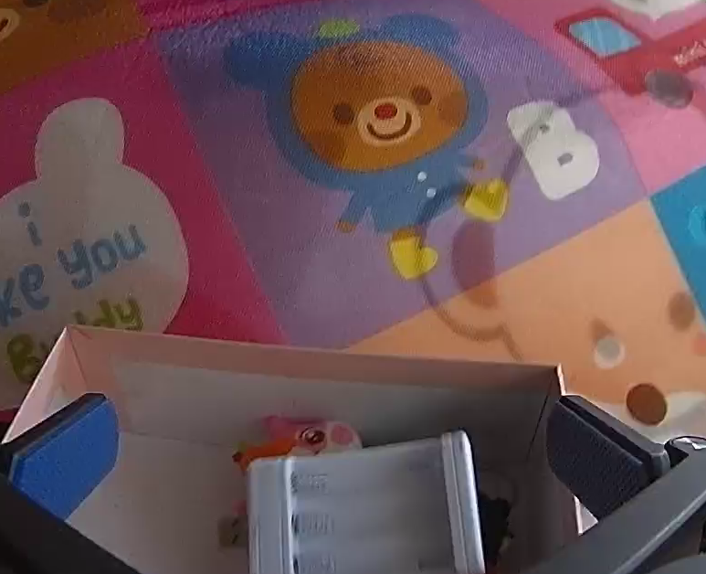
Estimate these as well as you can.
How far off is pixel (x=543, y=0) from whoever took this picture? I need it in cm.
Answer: 38.5 cm
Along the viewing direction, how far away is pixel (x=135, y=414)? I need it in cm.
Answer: 27.8 cm
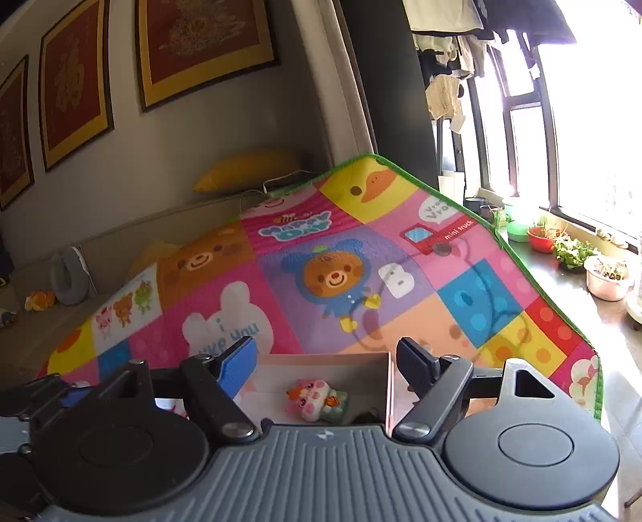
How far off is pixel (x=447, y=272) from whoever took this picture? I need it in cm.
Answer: 39.5 cm
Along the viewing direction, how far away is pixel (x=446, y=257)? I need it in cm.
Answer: 40.3 cm
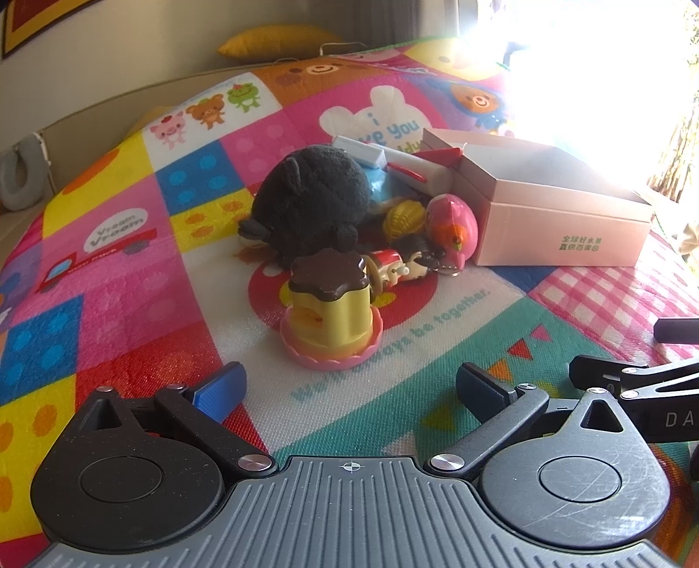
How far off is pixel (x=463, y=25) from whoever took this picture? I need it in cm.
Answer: 58.4 cm
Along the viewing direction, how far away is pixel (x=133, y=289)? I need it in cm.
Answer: 21.2 cm
